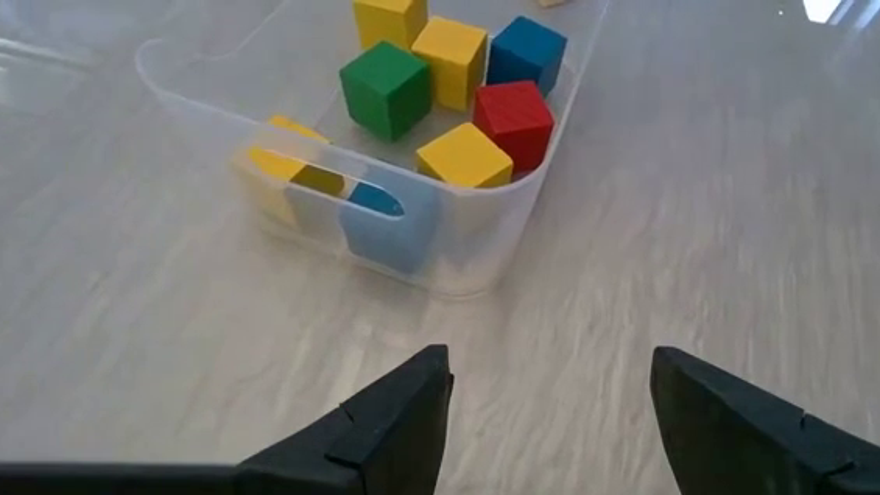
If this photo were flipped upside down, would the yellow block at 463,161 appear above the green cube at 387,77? Yes.
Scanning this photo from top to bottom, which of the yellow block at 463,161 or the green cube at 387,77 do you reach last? The yellow block.
